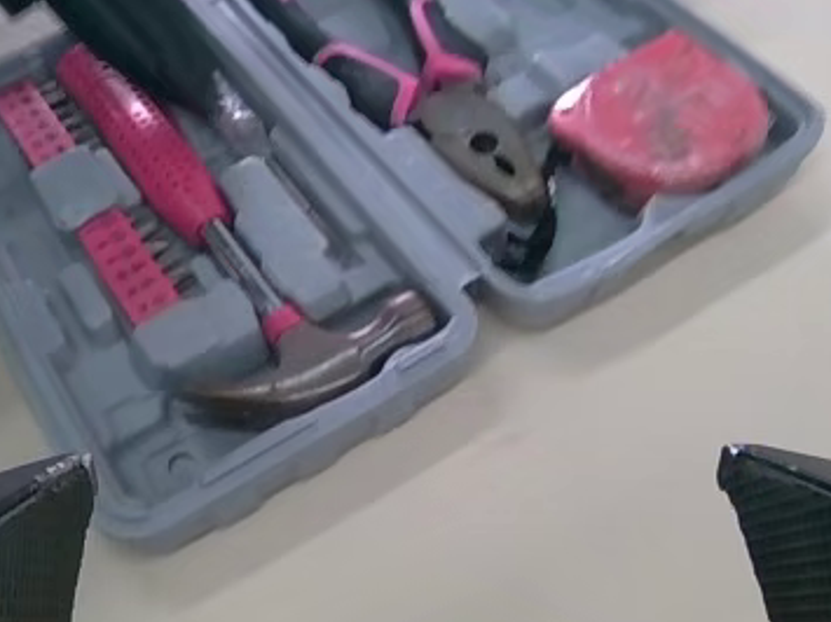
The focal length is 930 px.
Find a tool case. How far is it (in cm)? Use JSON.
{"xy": [352, 213], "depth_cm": 28.8}
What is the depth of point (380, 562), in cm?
24.4
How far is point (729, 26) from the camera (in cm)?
33.4
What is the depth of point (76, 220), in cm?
29.3
